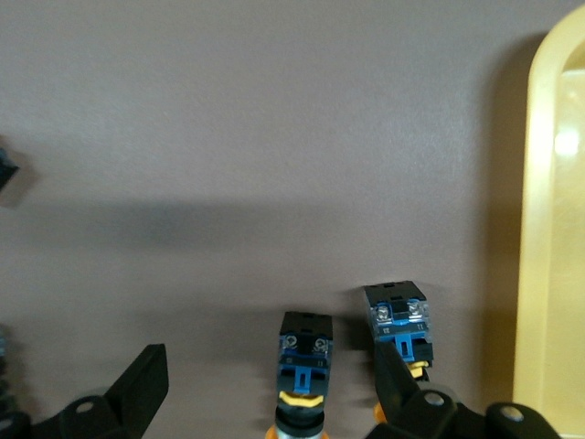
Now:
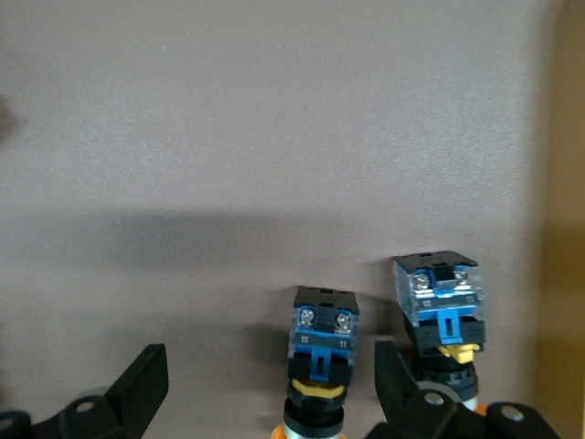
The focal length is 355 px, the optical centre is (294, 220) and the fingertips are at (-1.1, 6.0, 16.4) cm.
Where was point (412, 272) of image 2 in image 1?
[374, 305]
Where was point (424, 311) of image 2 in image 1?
[384, 336]
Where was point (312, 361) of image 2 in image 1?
[295, 378]
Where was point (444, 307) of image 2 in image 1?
[400, 333]
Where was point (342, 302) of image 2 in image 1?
[320, 327]
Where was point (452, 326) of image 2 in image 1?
[406, 348]
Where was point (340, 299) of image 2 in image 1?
[318, 325]
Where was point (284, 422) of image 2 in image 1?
[276, 425]
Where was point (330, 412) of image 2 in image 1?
[312, 416]
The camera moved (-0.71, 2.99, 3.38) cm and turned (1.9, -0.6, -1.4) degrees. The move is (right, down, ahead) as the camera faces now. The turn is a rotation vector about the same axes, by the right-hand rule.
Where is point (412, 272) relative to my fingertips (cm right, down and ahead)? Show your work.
In image 1: (374, 305)
Lens distortion: small
Without the rotation = (374, 305) rotated by (-1.9, 0.6, 1.4) degrees = (376, 320)
Disparity in y = 320 - 272 = 48 px
Pixels from centre = 320 - 220 = 100 px
Depth = (focal length * move down - pixels from centre * move ahead) / disparity = (355 * 2.99 - 100 * 3.38) / 48 = (1061.45 - 338) / 48 = 723.45 / 48 = 15.1 cm
Right of the camera = (x - centre x) * depth / focal length = (412 - 294) * 15.1 / 355 = 5.0 cm
Down from the camera = (y - centre y) * depth / focal length = (272 - 220) * 15.1 / 355 = 2.2 cm
From the fingertips = (right, down, depth) - fingertips = (5.0, 2.2, 15.1) - (-1.1, 6.0, 16.4) = (6.1, -3.8, -1.3) cm
Between the fingers? no
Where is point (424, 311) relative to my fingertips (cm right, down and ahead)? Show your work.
In image 1: (384, 336)
Lens distortion: small
Without the rotation = (384, 336) rotated by (-1.9, 0.6, 1.4) degrees = (386, 352)
Disparity in y = 352 - 311 = 41 px
Pixels from centre = 352 - 220 = 132 px
Depth = (focal length * move down - pixels from centre * move ahead) / disparity = (355 * 2.99 - 132 * 3.38) / 41 = (1061.45 - 446.16) / 41 = 615.29 / 41 = 15.0 cm
Right of the camera = (x - centre x) * depth / focal length = (424 - 294) * 15.0 / 355 = 5.5 cm
Down from the camera = (y - centre y) * depth / focal length = (311 - 220) * 15.0 / 355 = 3.8 cm
From the fingertips = (right, down, depth) - fingertips = (5.5, 3.8, 15.0) - (-1.1, 6.0, 16.4) = (6.6, -2.2, -1.4) cm
Between the fingers? no
